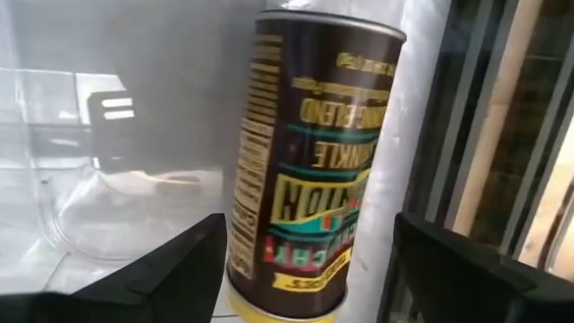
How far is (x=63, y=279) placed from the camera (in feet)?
0.491

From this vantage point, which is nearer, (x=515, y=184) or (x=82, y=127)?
(x=82, y=127)

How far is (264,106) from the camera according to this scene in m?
0.100

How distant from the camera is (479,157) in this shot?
0.605 feet

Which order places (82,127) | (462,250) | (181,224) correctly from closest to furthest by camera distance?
1. (462,250)
2. (82,127)
3. (181,224)

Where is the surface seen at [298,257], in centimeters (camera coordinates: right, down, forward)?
(0.4, 3.0, 10.2)

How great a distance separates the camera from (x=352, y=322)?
0.199 metres

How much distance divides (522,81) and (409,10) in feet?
0.248

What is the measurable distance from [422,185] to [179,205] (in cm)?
12.6

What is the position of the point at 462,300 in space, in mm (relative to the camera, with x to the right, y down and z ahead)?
(39, 31, 72)

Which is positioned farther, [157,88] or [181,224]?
[181,224]

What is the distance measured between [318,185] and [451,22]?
118mm

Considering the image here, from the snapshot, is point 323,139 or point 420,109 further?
point 420,109

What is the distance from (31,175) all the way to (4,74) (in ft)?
0.131

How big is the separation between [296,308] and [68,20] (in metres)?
0.130

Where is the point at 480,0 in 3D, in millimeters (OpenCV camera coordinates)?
(90, -74, 155)

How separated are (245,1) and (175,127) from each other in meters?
0.059

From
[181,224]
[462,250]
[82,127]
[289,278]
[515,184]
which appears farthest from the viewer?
[515,184]

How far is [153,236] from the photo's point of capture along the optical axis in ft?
0.504

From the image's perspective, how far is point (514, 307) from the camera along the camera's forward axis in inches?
2.30

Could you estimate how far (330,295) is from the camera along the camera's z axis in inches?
4.38

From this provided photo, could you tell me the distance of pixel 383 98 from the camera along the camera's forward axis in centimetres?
10.2

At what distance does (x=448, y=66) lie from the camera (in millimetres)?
164
